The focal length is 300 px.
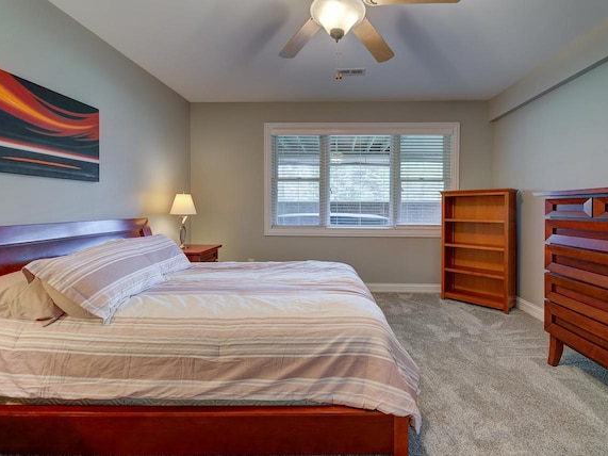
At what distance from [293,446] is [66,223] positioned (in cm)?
202

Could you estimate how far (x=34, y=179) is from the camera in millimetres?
1893

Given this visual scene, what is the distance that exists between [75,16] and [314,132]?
8.33ft

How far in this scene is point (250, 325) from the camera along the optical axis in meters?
1.32

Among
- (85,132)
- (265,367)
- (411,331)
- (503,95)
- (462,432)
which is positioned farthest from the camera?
(503,95)

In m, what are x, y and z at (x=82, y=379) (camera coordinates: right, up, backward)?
(-0.95, -0.65, -1.28)

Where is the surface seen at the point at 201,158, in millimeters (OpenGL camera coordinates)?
(-1371, 936, -4002)

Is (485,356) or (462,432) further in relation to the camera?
(485,356)

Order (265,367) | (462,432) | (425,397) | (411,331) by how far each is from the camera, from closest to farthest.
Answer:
(265,367) < (462,432) < (425,397) < (411,331)

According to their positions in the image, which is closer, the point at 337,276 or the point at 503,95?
the point at 337,276

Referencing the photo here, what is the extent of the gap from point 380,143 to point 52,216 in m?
3.50

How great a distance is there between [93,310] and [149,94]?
256 cm

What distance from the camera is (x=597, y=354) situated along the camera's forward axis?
5.67 ft

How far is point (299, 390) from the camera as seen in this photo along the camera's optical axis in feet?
4.18

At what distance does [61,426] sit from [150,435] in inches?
15.2

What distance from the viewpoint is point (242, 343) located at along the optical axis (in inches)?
50.6

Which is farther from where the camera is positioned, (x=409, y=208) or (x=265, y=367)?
(x=409, y=208)

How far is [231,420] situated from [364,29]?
2.23 metres

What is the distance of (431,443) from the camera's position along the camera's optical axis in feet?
4.80

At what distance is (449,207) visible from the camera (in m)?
3.78

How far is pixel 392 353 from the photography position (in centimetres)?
132

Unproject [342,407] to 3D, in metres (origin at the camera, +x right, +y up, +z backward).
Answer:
(0.16, -0.77, -1.28)

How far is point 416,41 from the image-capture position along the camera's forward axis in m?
2.47
